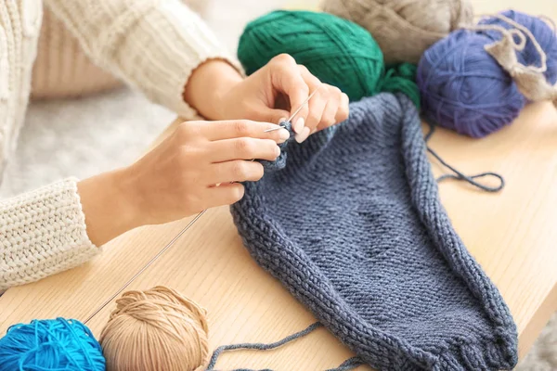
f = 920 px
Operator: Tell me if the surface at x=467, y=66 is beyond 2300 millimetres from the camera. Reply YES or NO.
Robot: NO
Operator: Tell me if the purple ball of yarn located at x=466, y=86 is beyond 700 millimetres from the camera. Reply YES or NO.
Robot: YES
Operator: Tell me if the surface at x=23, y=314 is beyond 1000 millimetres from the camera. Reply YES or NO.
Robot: NO
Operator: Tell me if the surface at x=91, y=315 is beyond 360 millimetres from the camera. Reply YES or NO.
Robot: YES
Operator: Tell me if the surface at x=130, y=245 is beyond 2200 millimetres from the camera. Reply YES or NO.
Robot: NO
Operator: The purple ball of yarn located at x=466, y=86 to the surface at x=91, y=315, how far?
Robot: Looks like 45.7 centimetres.
